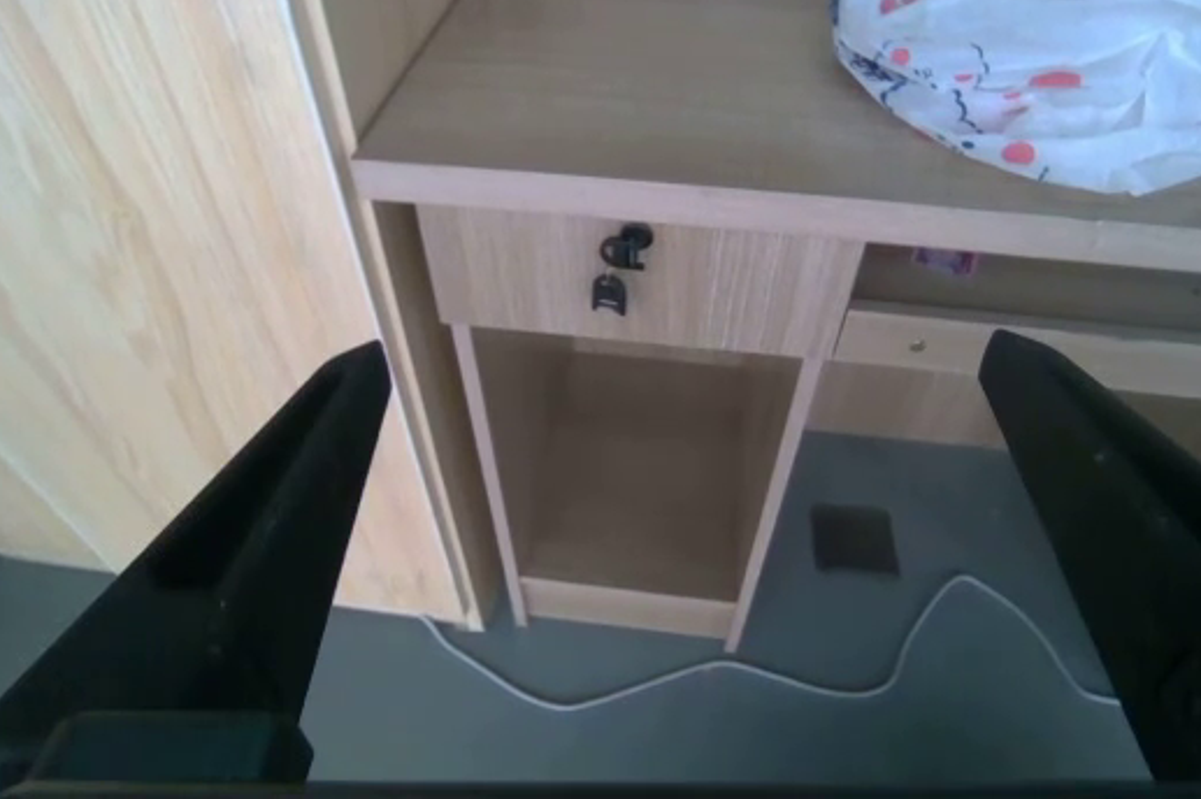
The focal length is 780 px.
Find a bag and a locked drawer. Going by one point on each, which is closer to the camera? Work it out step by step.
Bag: pixel (1079, 70), depth ≈ 44.4 cm
Locked drawer: pixel (737, 291), depth ≈ 52.1 cm
Depths: 44.4 < 52.1
Closer to the camera: bag
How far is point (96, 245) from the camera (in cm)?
54.2
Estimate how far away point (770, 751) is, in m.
0.897
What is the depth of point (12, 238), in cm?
54.7
